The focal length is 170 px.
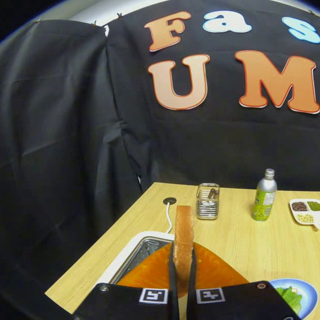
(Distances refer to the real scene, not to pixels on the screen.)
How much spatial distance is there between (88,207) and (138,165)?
1.392 ft

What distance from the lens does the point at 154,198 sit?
0.70 m

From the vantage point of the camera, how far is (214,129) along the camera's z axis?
75.4 cm

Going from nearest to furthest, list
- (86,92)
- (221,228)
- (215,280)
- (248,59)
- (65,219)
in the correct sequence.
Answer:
1. (215,280)
2. (221,228)
3. (248,59)
4. (65,219)
5. (86,92)

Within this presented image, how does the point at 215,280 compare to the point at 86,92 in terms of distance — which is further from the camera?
the point at 86,92

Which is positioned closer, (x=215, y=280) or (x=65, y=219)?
(x=215, y=280)

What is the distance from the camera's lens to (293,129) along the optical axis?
54.0 cm

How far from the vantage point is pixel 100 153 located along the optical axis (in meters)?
0.90

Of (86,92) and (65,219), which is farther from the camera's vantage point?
(86,92)

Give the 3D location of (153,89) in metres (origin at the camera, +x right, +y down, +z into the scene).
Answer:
(-0.049, -0.440, 0.842)

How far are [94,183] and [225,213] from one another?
680 mm

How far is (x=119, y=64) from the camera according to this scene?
2.799 ft

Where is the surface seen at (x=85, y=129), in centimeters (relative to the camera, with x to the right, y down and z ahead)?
(-39.3, -18.8, 80.9)

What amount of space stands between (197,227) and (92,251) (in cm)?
35.4

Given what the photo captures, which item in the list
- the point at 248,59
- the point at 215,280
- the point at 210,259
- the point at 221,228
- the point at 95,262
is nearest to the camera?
the point at 215,280

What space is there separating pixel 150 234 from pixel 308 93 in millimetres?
811

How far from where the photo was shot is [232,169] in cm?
77.6

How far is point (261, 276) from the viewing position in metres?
0.25

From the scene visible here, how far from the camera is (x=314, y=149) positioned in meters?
0.51

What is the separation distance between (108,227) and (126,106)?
824mm

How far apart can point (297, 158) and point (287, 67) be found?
47.6cm

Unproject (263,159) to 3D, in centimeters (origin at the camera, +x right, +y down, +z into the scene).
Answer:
(47.4, -1.4, 67.0)

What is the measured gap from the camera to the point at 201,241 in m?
0.43
